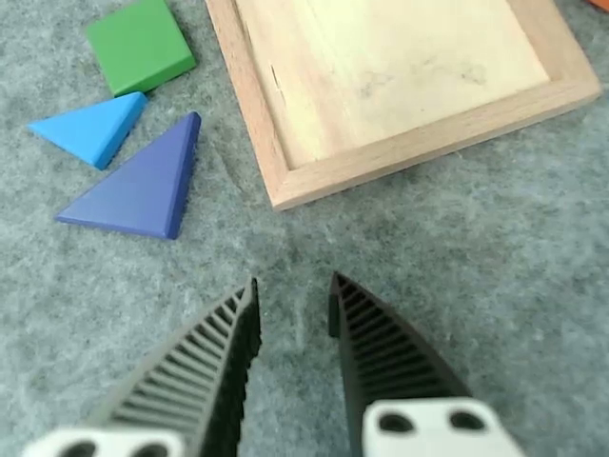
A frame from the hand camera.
(1) what is distance of the spot at pixel (x=488, y=387) to the camera
I need it in mm. Roughly is fine. Answer in JSON.
Solution: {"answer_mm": 130}
(2) Less than 70 mm between the lens and the spot at pixel (x=422, y=65)? Answer in JSON.
Solution: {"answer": false}
(3) Can you tell me which is farther away, the spot at pixel (x=334, y=30) or the spot at pixel (x=503, y=328)? Answer in JSON.
Solution: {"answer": "spot at pixel (x=334, y=30)"}
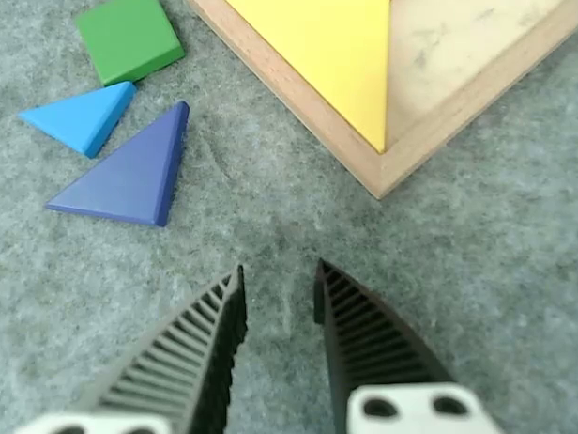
(4) what is distance of the spot at pixel (x=497, y=355) to the camera
I need it in mm. Roughly is fine. Answer in JSON.
Solution: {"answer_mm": 132}
(5) Less than 400 mm between the lens and the spot at pixel (x=60, y=120)? Answer in JSON.
Solution: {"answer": true}
(6) Can you tell me which is farther away, the spot at pixel (x=479, y=340) or the spot at pixel (x=41, y=292)? Answer in JSON.
Solution: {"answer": "spot at pixel (x=41, y=292)"}
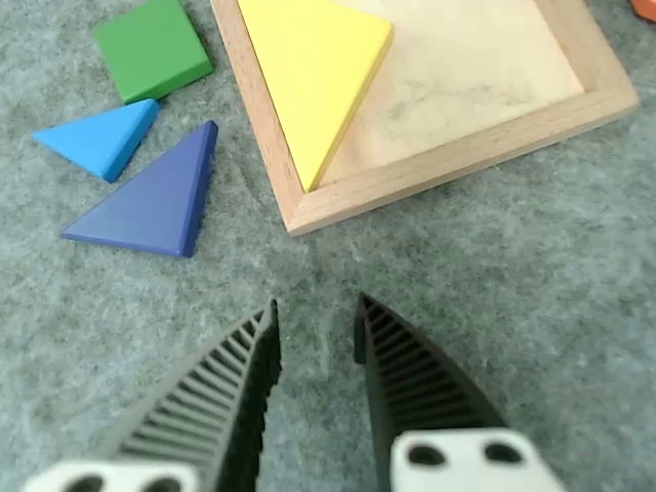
(7) what is distance of the spot at pixel (x=403, y=105) to the camera
I need it in mm. Roughly is fine. Answer in JSON.
Solution: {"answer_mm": 149}
(8) Less than 58 mm between the lens and the spot at pixel (x=213, y=409)? Answer in JSON.
Solution: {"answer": false}
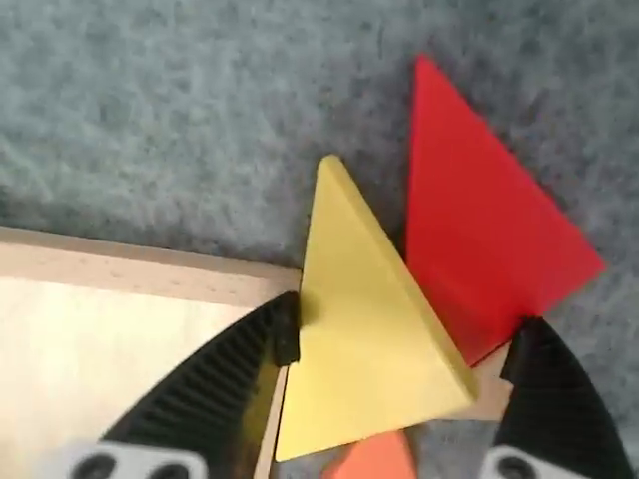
(9) what is distance of the spot at pixel (x=479, y=98) to the camera
I need it in mm. Roughly is fine. Answer in JSON.
Solution: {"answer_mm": 98}
(10) Less than 170 mm between the lens and the spot at pixel (x=222, y=57)? Answer in JSON.
Solution: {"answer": true}
